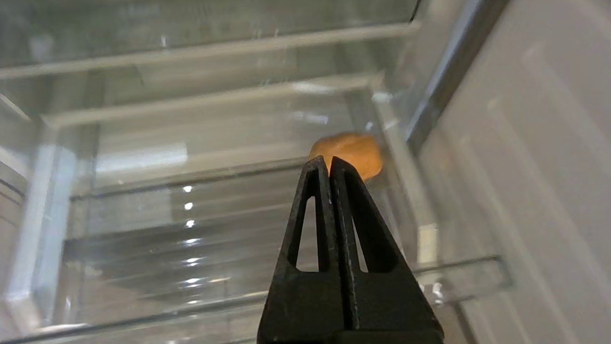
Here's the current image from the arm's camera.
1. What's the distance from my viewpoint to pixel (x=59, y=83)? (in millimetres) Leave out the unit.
364
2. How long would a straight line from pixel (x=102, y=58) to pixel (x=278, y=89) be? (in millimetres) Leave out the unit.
200
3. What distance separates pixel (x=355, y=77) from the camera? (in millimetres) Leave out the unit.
460
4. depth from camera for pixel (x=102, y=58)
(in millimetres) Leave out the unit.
342
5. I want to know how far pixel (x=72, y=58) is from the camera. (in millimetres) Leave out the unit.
335
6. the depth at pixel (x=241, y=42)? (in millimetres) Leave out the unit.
366
